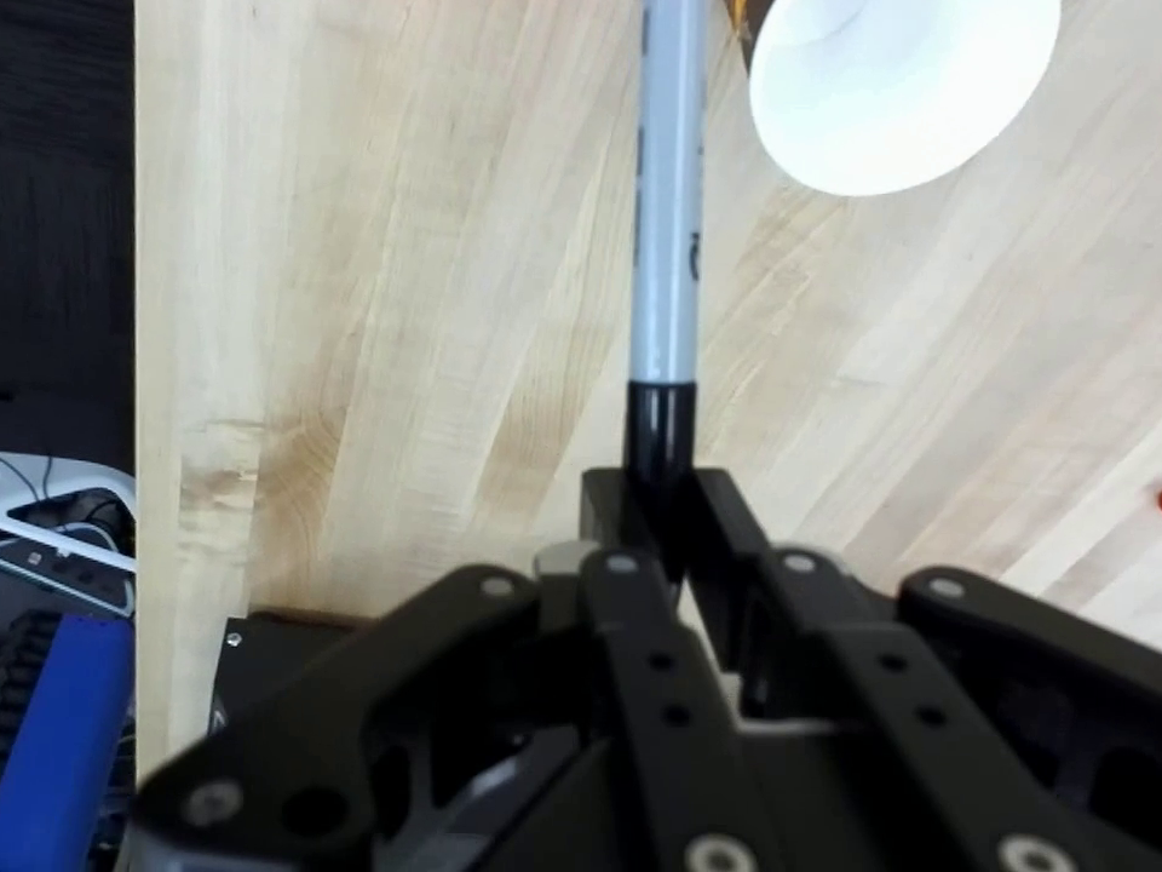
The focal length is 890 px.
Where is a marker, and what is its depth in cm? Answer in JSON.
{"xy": [668, 219], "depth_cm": 16.0}
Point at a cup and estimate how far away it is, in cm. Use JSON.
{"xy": [907, 90], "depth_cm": 30.7}
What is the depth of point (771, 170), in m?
0.40
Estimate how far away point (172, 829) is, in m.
0.08
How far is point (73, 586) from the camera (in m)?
1.46
